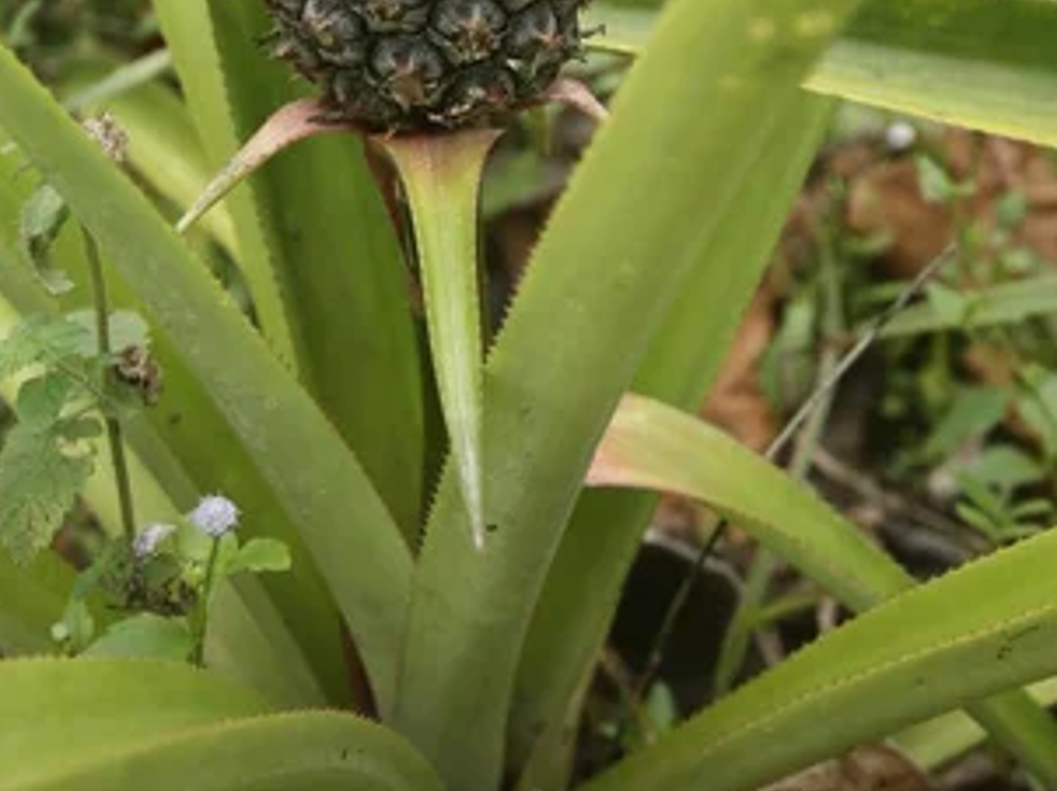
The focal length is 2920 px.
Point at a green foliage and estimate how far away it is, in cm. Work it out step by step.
Position in the image: (40, 477)
Opposite edges: (12, 558), (61, 379)
Size in the image = √((61 - 12)² + (558 - 379)²) = 186 px
True size ≈ 4.5 cm
Depth = focal length × true size / size in the image = 2920 × 4.5 / 186 = 70.6 cm
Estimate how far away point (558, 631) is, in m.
0.826
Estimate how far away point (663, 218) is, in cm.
62.3
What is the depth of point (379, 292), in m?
0.824
